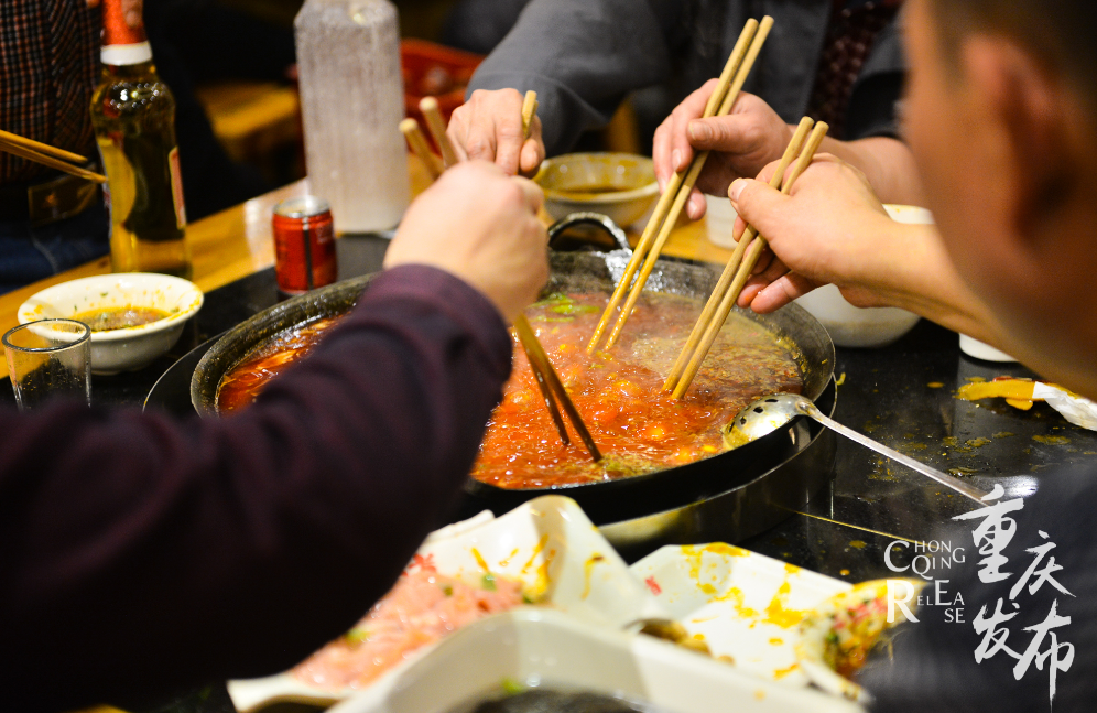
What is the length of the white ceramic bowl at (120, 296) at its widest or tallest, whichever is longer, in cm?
13.3
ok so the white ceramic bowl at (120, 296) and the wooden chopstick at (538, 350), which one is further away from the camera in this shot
white ceramic bowl
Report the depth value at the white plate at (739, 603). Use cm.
69.9
